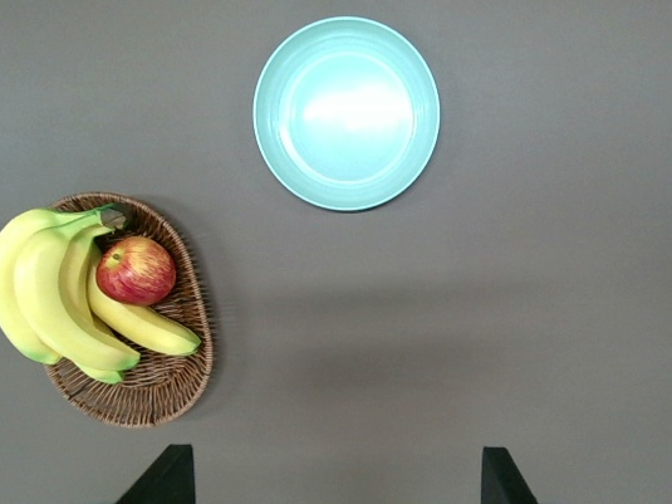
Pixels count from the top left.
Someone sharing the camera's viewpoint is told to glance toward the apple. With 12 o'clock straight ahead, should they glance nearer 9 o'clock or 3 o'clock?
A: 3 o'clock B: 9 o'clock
B

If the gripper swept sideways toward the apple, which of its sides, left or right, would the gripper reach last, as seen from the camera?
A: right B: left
B

